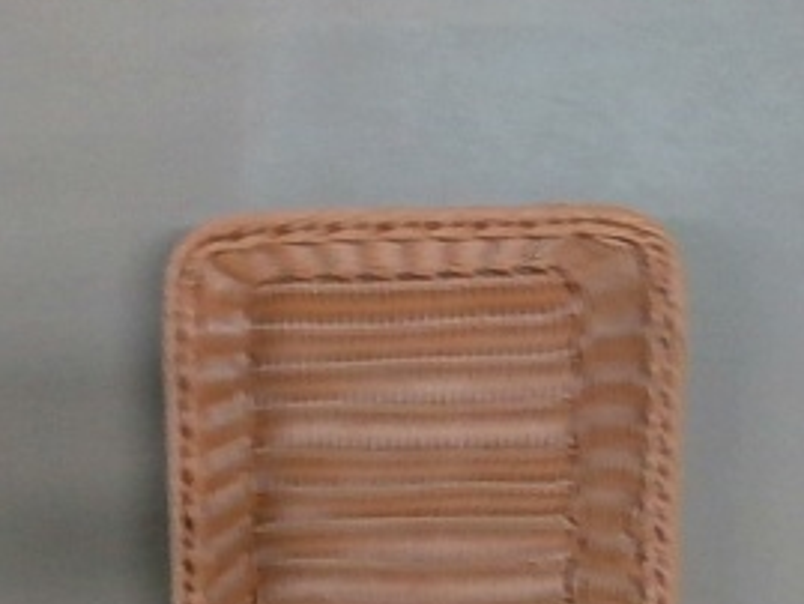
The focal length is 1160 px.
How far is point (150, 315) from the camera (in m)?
0.62
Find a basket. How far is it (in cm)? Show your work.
Position in the image: (422, 405)
Opposite edges: (174, 553), (677, 545)
Apparent size = sqrt((677 - 174)^2 + (553 - 545)^2) = 503 px
Real size: about 24.7 cm
Distance from the camera = focal length * real size / apparent size = 1160 * 24.7 / 503 = 57.0 cm
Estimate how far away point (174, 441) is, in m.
0.57
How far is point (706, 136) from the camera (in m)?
0.59
